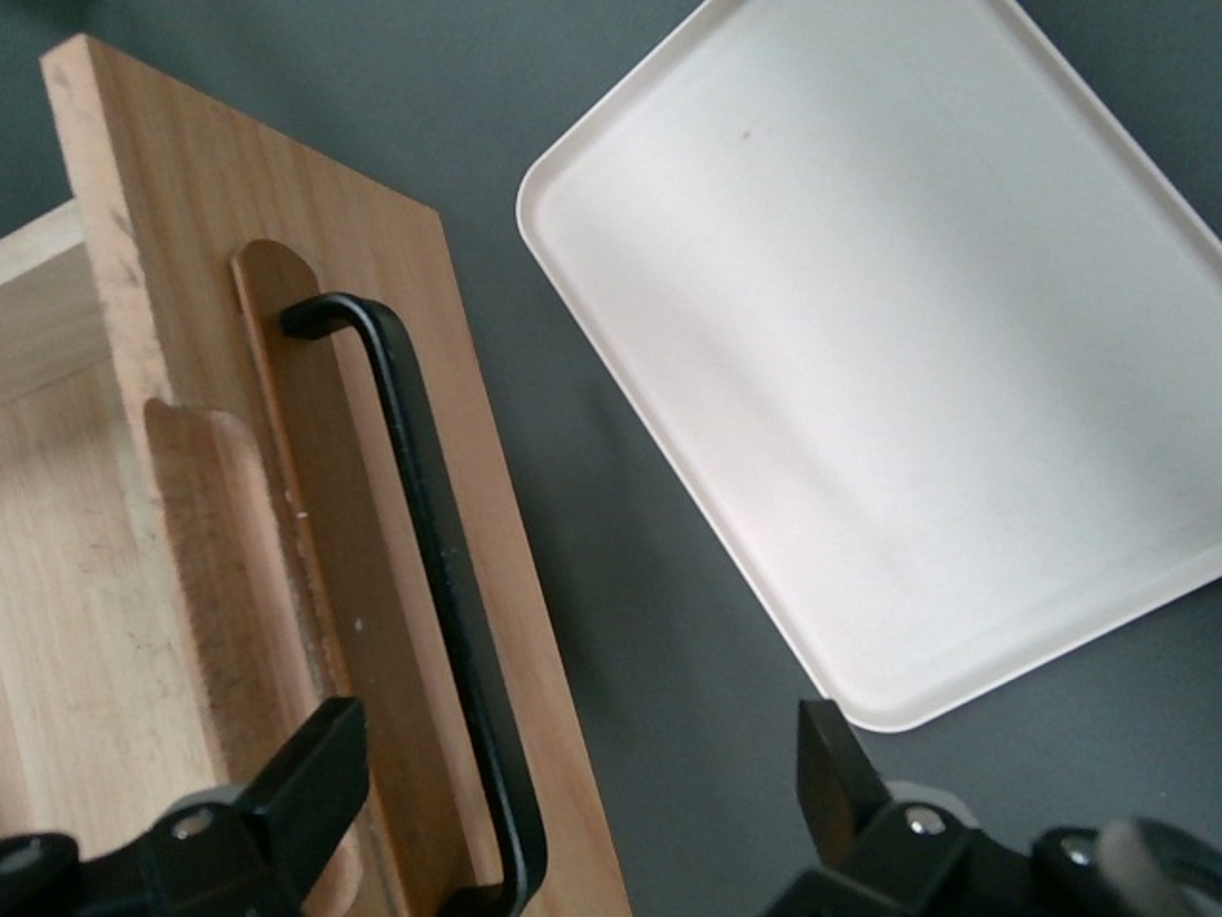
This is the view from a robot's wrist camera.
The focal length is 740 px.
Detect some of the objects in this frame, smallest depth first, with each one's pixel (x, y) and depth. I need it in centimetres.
wooden drawer box: [182, 587]; 15.7 cm
white plastic tray: [930, 344]; 38.1 cm

